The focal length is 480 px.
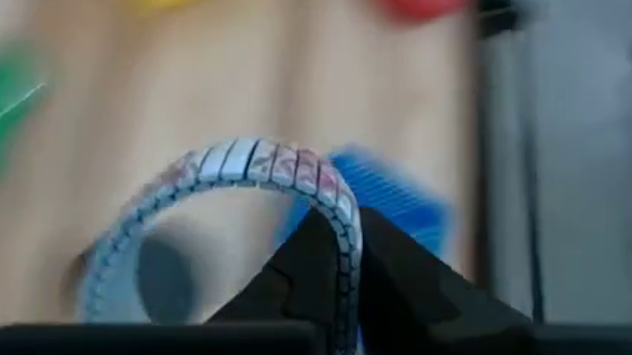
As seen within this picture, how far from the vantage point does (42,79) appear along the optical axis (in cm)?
28.3

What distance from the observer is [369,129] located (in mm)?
427

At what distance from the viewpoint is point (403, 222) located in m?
0.374

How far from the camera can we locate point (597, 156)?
2.393 metres

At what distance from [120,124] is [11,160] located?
66 mm

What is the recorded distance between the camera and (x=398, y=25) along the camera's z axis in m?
0.474

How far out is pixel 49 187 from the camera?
0.276 meters

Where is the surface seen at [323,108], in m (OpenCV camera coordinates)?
(0.006, -0.058, 0.402)

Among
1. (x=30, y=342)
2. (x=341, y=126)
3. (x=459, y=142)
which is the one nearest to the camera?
(x=30, y=342)

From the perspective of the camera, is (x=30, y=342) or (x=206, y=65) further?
(x=206, y=65)

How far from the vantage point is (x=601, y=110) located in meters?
2.515

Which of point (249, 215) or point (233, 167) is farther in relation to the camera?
point (249, 215)

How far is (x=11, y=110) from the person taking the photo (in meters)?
0.270

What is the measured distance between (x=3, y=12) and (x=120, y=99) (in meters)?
0.084

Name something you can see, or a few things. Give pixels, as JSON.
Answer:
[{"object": "metal band", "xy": [253, 164]}]

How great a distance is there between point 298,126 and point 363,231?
0.298 metres

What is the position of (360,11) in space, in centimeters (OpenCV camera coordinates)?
(4.2, -15.8, 44.8)

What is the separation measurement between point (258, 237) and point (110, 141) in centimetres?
12.1
